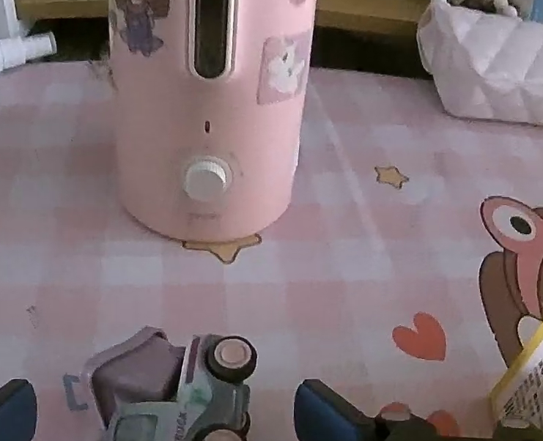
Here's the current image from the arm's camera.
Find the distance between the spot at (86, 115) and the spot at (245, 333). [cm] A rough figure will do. Just about 18 centimeters.
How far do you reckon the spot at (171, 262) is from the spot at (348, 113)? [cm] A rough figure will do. Around 17 centimeters, point to point.
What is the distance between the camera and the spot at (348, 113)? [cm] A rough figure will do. The spot at (348, 113) sits about 35 centimeters away.
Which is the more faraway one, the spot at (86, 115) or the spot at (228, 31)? Looks like the spot at (86, 115).
